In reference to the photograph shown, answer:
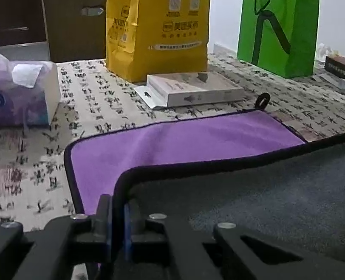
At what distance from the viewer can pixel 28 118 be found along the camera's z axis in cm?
36.1

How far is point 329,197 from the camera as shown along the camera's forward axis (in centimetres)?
23.7

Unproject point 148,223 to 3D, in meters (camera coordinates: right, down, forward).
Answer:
(-0.007, 0.028, 0.104)

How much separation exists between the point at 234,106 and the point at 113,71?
9.71 inches

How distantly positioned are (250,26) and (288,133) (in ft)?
1.283

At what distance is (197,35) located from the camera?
55.5 centimetres

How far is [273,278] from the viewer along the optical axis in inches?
2.62

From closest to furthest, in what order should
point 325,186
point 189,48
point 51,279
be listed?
point 51,279 → point 325,186 → point 189,48

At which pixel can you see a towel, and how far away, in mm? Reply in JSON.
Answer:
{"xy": [180, 148], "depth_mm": 343}

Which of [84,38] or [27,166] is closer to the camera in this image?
[27,166]

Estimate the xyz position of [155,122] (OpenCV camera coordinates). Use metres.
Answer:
(-0.021, -0.021, 0.394)

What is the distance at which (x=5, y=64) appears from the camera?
13.47 inches

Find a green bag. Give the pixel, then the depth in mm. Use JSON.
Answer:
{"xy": [278, 12], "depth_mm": 606}

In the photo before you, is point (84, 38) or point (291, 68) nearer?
point (291, 68)

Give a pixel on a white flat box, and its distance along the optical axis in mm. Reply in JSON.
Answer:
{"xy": [193, 90], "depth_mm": 454}

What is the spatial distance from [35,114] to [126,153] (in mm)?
133

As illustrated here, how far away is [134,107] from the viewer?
44.3cm

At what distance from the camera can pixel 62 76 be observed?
56.1 centimetres

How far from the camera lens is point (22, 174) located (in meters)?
0.285

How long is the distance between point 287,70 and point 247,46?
0.130 m
